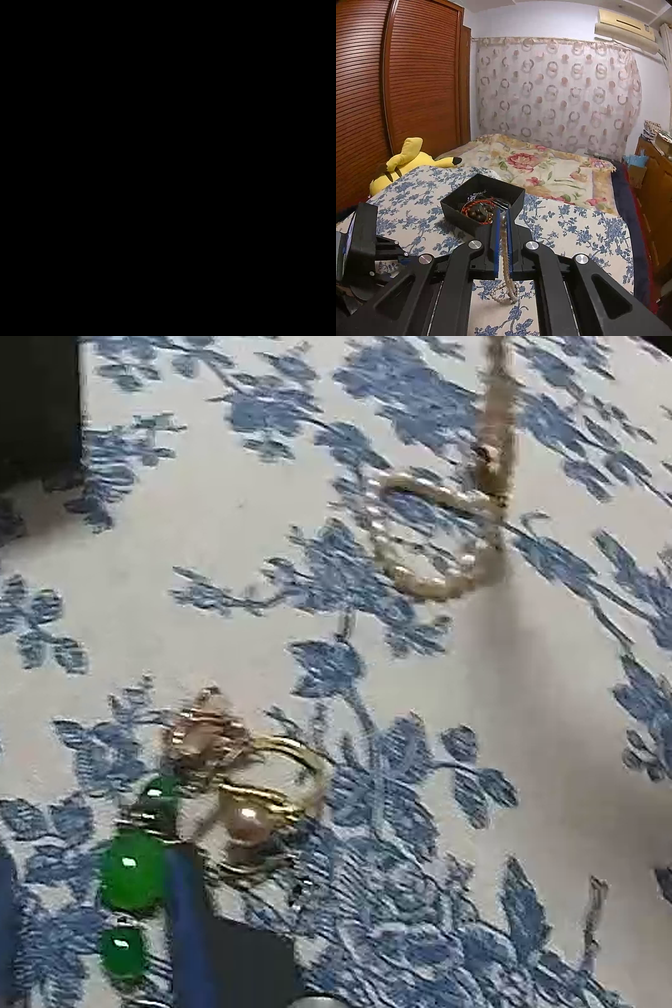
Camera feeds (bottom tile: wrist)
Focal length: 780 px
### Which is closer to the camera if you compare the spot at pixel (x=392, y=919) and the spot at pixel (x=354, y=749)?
spot at pixel (x=392, y=919)

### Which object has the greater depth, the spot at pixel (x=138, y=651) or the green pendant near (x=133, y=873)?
spot at pixel (x=138, y=651)

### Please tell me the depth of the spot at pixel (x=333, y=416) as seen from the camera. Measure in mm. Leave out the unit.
230

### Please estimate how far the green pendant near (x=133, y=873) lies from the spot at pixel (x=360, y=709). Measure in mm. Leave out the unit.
60

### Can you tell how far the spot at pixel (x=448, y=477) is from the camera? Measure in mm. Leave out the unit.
222

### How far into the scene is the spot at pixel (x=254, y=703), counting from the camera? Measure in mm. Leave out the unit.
157

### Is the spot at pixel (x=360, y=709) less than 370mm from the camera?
yes

